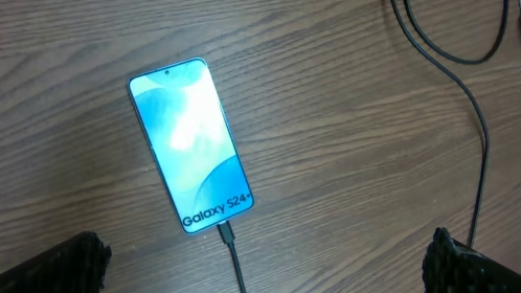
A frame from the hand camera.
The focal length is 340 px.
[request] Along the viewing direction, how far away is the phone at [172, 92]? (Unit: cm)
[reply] The camera is separated from the phone at [172, 92] by 31.6 centimetres.
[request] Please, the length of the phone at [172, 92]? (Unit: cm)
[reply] Judging from the image, the phone at [172, 92] is about 15.6 centimetres long.
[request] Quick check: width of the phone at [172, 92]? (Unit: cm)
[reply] Side to side, the width of the phone at [172, 92] is about 7.4 centimetres.
